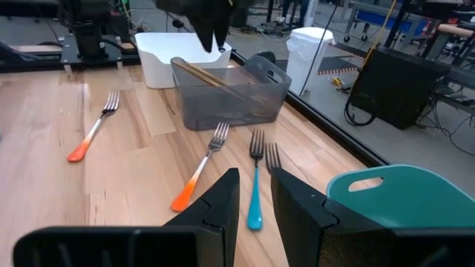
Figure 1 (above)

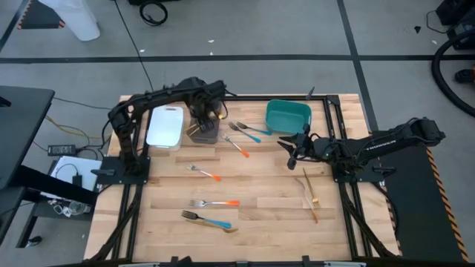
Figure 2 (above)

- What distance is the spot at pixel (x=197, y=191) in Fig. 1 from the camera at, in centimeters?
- 30.3cm
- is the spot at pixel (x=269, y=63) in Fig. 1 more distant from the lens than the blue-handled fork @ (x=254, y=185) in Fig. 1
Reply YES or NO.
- YES
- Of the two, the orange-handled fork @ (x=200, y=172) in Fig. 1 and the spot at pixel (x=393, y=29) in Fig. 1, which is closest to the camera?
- the orange-handled fork @ (x=200, y=172) in Fig. 1
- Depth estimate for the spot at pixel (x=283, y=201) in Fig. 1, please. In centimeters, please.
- 9.2cm
